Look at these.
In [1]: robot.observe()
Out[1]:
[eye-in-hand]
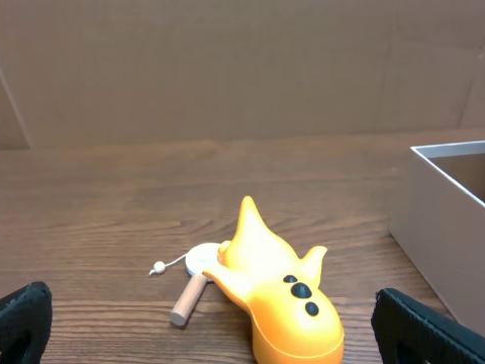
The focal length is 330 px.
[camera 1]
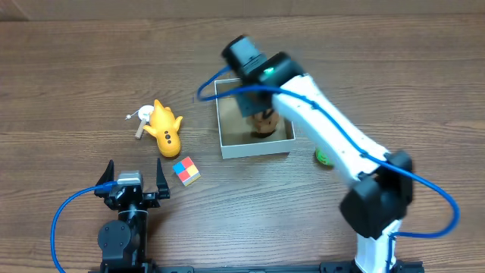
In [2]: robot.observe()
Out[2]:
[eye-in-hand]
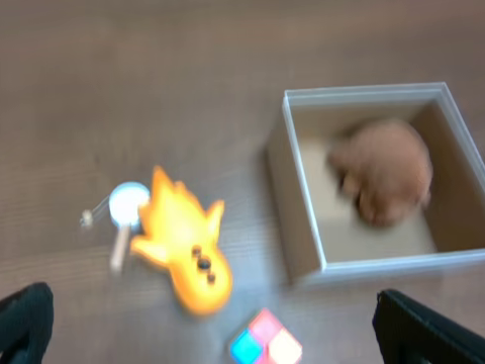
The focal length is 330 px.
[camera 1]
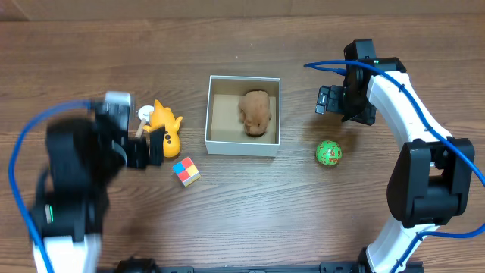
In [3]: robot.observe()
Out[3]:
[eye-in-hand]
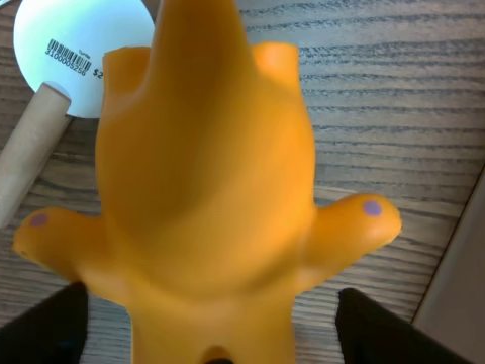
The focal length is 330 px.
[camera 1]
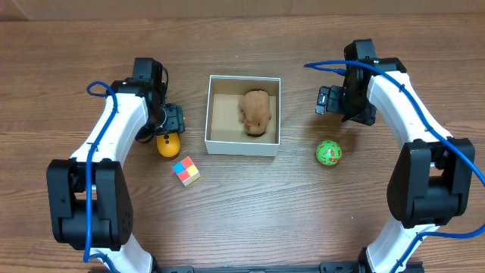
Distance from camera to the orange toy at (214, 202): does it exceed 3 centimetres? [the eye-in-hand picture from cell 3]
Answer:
Yes
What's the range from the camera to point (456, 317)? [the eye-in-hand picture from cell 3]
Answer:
That's 14.9 centimetres.
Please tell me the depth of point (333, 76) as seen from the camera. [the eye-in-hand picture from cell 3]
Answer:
13.4 centimetres, roughly.
